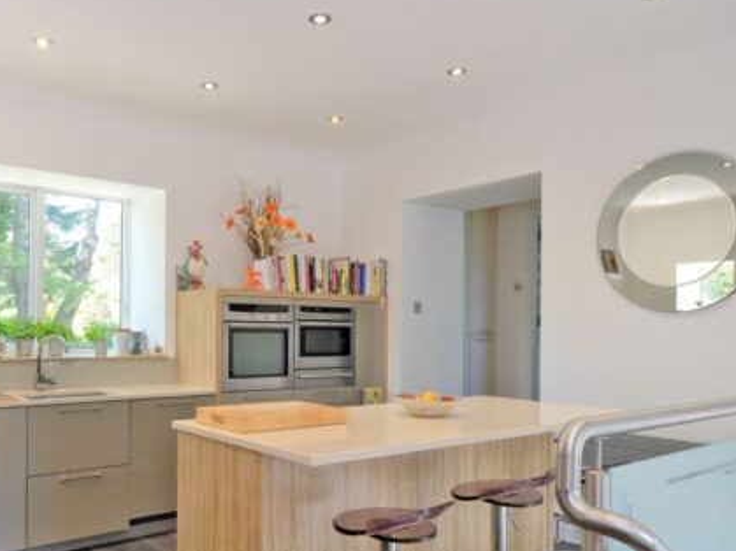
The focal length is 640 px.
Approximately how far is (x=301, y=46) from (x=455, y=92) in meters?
1.21

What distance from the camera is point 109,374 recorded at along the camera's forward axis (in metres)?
4.16

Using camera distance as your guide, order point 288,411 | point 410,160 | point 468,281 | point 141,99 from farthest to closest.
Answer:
point 468,281, point 410,160, point 141,99, point 288,411

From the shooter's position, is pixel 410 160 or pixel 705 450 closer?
pixel 705 450

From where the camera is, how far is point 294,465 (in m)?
2.12

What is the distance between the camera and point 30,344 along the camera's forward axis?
385 cm

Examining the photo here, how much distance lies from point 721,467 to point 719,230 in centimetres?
208

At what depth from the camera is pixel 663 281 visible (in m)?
3.75

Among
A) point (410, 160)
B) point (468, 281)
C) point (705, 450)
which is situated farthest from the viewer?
point (468, 281)

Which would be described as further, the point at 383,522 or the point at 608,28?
the point at 608,28

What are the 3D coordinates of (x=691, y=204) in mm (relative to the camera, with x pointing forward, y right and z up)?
(3681, 1639, 348)

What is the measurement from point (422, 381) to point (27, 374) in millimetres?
2995

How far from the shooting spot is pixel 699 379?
11.8 ft

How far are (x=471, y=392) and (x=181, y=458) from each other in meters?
3.92

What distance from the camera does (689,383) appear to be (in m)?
3.62

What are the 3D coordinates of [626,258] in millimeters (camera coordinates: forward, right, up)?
(3898, 1412, 73)

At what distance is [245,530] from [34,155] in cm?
302

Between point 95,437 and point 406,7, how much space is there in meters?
2.84

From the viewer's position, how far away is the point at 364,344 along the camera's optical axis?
5126 millimetres

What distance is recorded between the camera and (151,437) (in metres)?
3.81

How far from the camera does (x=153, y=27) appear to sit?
10.3 ft

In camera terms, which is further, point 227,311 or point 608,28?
point 227,311

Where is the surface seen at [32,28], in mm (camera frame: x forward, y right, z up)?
(3075, -1667, 1215)
